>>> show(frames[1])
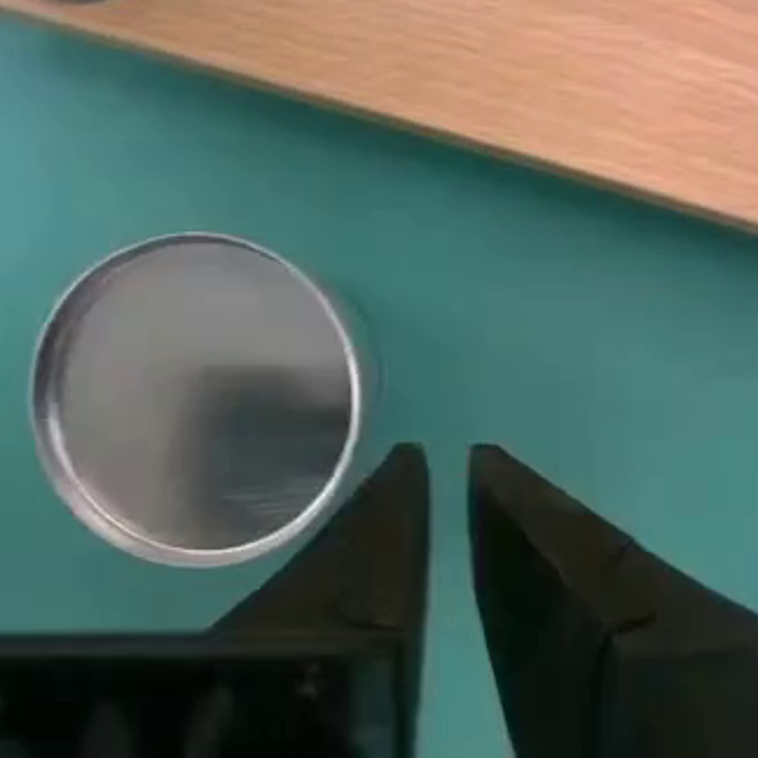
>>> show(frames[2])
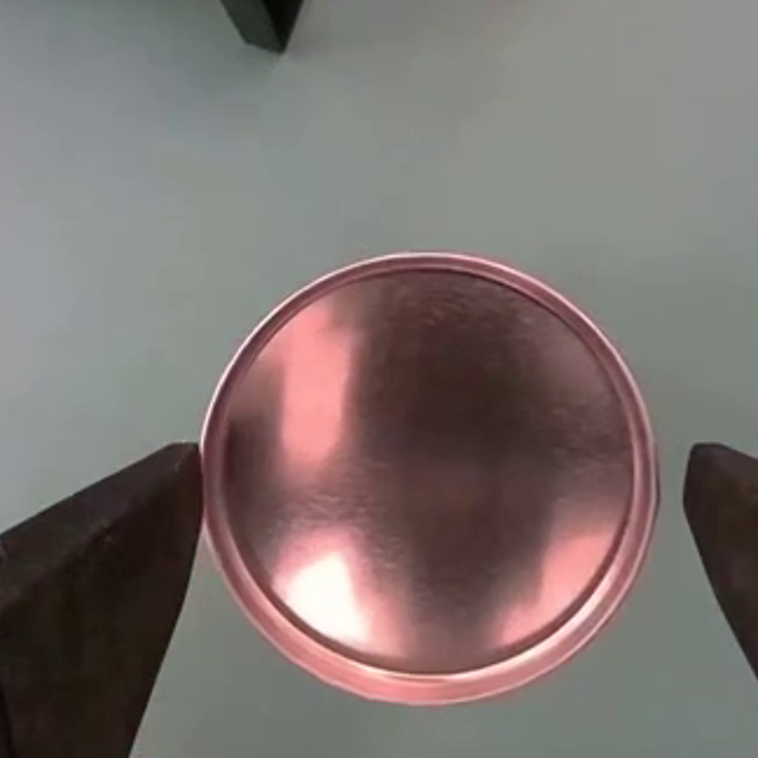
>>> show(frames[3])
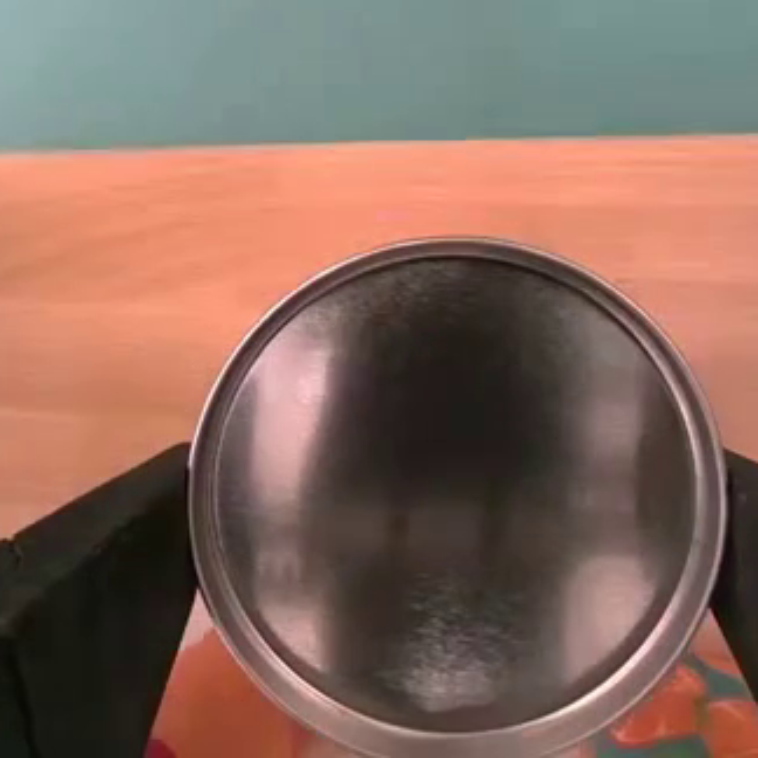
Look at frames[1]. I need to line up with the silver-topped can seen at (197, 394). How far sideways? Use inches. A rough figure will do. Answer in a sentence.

Seen from the wrist camera, the silver-topped can seen at (197, 394) is offset from the fingertips by 2 inches to the left.

